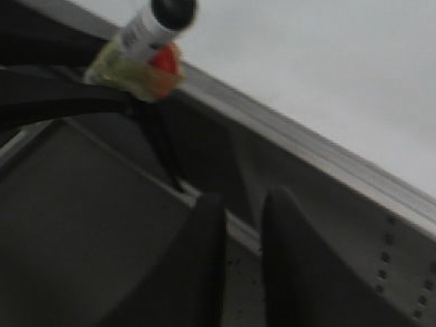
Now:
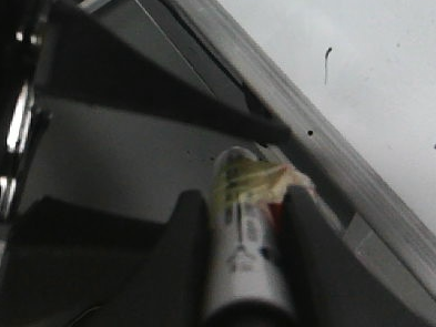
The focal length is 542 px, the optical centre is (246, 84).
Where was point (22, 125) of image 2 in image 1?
moved
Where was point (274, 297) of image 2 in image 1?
moved
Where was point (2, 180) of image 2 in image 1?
moved
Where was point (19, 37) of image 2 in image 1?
moved
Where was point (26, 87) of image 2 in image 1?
moved
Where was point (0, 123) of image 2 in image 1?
moved
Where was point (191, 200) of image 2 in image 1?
on the gripper
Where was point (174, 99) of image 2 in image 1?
moved
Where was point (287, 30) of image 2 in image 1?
out of view
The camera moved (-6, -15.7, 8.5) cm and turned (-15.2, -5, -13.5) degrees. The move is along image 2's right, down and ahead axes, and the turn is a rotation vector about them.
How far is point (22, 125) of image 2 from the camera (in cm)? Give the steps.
Match in image 1: it moved, so can't triangulate
Depth by eye ≈ 14.1 cm
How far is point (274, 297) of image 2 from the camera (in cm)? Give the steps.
Match in image 1: it moved, so can't triangulate
Depth by eye ≈ 8.4 cm
